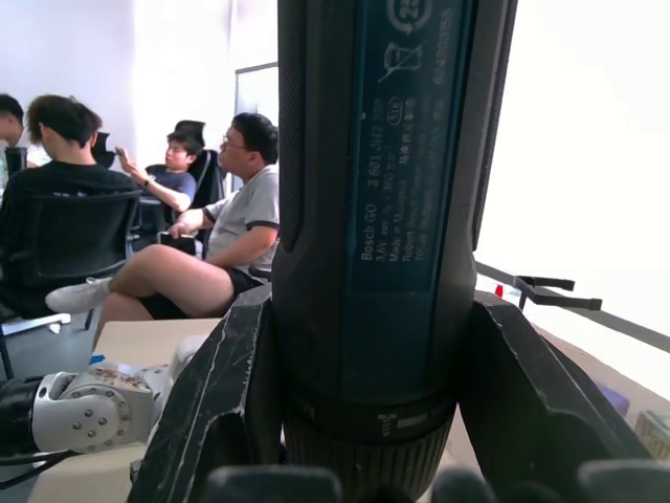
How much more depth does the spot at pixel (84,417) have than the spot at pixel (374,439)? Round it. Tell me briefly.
23 centimeters, approximately.
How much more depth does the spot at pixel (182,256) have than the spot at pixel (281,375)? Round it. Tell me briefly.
111 centimeters, approximately.
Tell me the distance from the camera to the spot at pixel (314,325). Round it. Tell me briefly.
7 centimeters.
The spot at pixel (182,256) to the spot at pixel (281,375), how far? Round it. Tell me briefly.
Best guess: 119 centimeters.
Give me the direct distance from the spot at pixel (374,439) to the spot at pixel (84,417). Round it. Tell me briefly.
Somewhere around 32 centimeters.
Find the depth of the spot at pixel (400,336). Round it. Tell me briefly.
7 centimeters.
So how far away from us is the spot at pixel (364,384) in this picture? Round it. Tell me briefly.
Its depth is about 7 centimeters.
